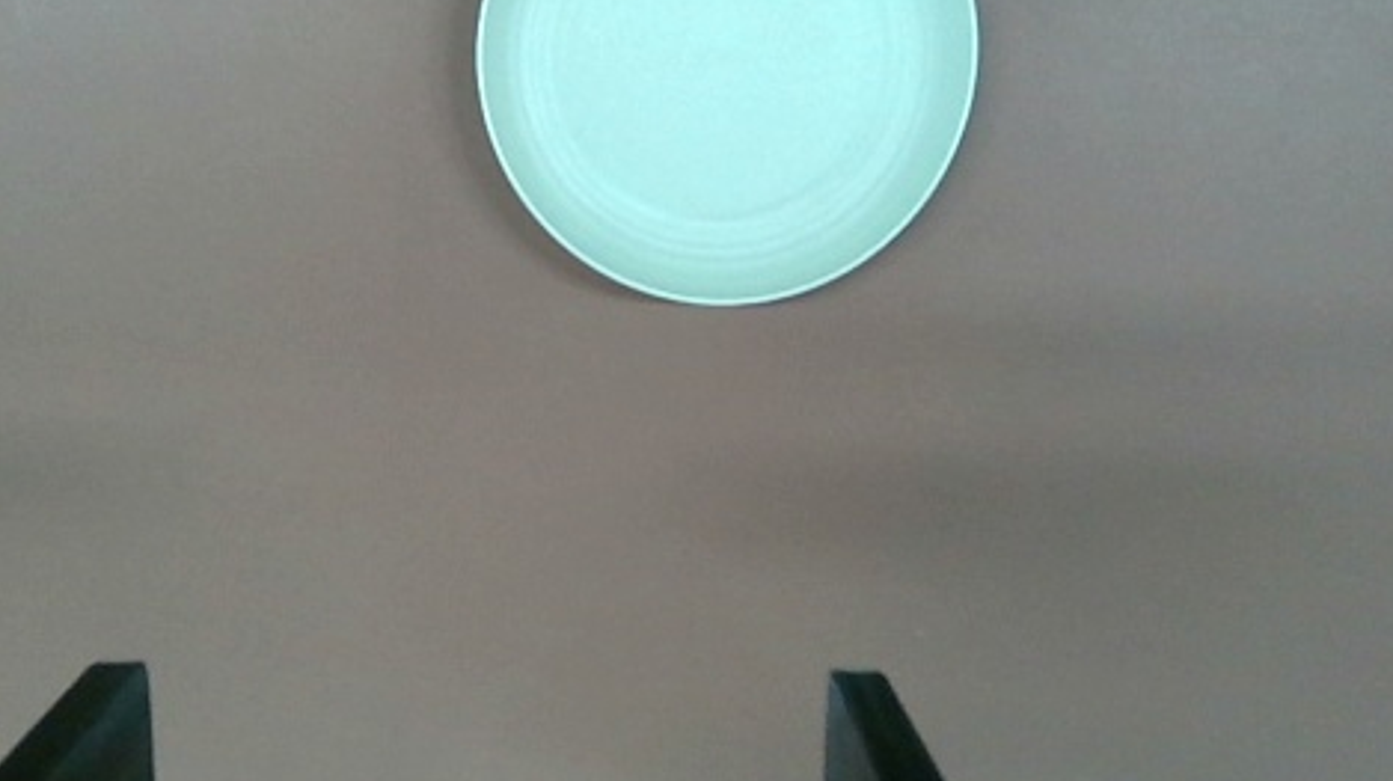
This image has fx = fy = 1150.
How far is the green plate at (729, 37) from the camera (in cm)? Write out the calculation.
True span ≈ 22.6 cm
Opposite edges: (479, 50), (975, 50)
Span in pixels = 975 − 479 = 496 px
Depth = focal length × true span / span in pixels = 1150 × 22.6 / 496 = 52.4 cm
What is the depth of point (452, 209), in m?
0.552
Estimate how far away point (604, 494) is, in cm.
57.7
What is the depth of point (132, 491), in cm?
57.7
